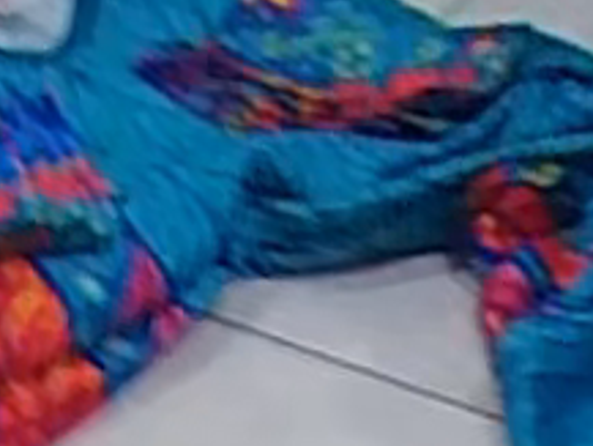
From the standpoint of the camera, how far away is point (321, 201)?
2.997 ft

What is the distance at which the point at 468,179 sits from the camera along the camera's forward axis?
96.6 cm

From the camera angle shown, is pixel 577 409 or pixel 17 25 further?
pixel 17 25

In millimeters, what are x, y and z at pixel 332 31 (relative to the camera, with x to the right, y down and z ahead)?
(22, -116, 1078)

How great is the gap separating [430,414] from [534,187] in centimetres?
17.1

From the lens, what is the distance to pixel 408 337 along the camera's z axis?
887mm

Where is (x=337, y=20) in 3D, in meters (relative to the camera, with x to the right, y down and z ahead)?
(0.025, -0.123, 1.084)

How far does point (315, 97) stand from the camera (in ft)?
3.302

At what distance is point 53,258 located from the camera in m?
0.789

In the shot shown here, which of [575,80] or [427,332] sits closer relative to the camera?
[427,332]

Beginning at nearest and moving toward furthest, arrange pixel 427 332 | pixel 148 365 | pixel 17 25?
pixel 148 365, pixel 427 332, pixel 17 25

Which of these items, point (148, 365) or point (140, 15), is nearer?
point (148, 365)

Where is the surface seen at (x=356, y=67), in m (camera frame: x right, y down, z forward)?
(0.036, -0.093, 1.066)

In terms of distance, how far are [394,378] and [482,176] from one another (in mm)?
157

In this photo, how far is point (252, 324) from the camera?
0.889 metres

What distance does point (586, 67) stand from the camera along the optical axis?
41.45 inches

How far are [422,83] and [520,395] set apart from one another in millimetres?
259

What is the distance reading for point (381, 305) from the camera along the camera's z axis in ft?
3.015

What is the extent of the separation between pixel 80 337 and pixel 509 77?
34.6 cm

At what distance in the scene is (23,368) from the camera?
769mm

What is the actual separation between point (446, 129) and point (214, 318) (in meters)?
0.202

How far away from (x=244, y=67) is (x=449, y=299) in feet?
0.657

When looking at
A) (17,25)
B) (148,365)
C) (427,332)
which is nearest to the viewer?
(148,365)
